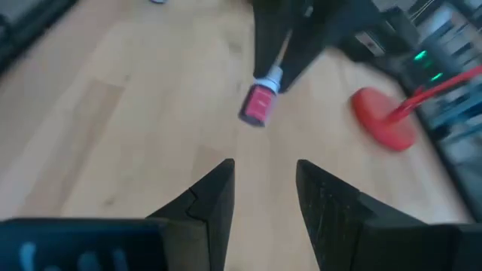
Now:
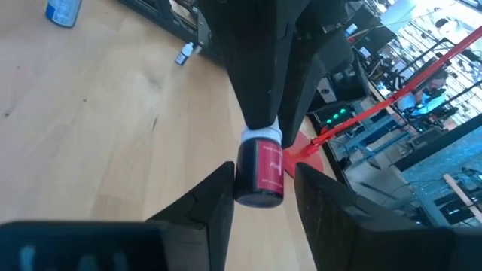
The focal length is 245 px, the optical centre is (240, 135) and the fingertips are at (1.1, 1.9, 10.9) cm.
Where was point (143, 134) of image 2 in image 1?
[229, 97]
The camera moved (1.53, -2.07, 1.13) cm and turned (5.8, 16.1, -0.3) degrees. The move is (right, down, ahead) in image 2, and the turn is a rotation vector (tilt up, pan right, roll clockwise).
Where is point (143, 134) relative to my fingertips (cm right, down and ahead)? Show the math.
In image 1: (229, 97)
Lens distortion: small
Corrected for the turn = (229, 97) rotated by (-5.8, -16.1, 0.3) degrees = (158, 121)
Disparity in x = 158 - 143 = 15 px
Pixels from centre = 158 - 240 = -82 px
Depth = (focal length · move right - pixels from centre · move ahead) / disparity = (245 · 1.53 - (-82) · 1.13) / 15 = (374.85 - (-92.66)) / 15 = 467.51 / 15 = 31.2 cm
Right of the camera = (x - centre x) · depth / focal length = (143 - 240) · 31.2 / 245 = -12.4 cm
Down from the camera = (y - centre y) · depth / focal length = (134 - 135) · 31.2 / 245 = -0.1 cm
Offset = (right, down, depth) - fingertips = (-12.4, -0.1, 31.2) - (1.1, 1.9, 10.9) = (-13.5, -2.0, 20.3) cm
Would the fingertips close on that exact spot? no
